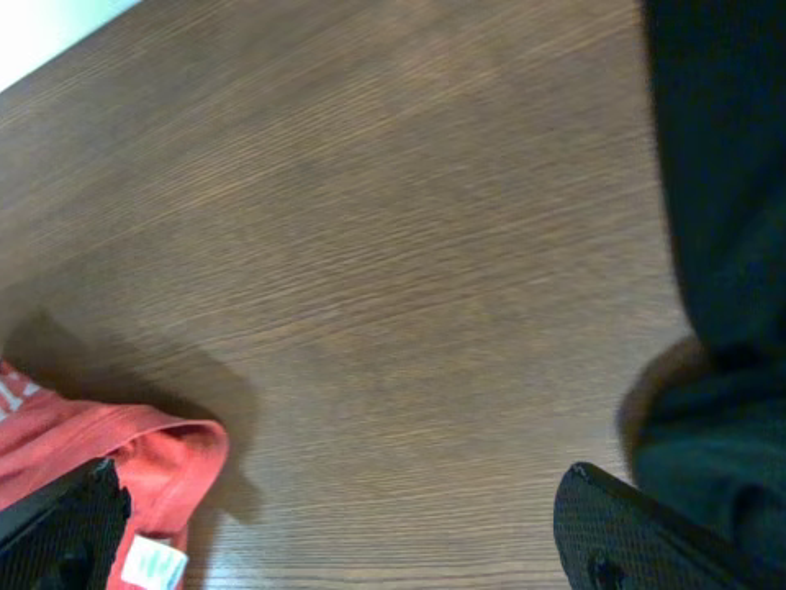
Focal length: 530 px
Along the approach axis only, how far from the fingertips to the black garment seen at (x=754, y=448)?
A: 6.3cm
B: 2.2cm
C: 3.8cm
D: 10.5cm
D
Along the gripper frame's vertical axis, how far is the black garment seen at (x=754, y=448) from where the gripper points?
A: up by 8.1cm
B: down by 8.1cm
B
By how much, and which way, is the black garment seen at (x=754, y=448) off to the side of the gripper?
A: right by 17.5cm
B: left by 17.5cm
A
